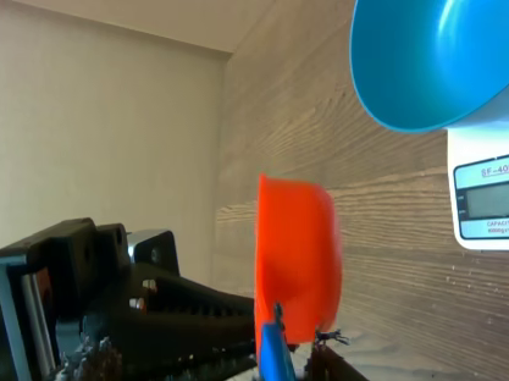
1. Suppose the bright blue bowl at [463, 62] moved straight down the image without any sideways drift. Would it end up in the right half of the frame?
yes
2. Pushing the bright blue bowl at [463, 62] from its right side in the image, would it travel toward the edge or the middle of the photo?
the middle
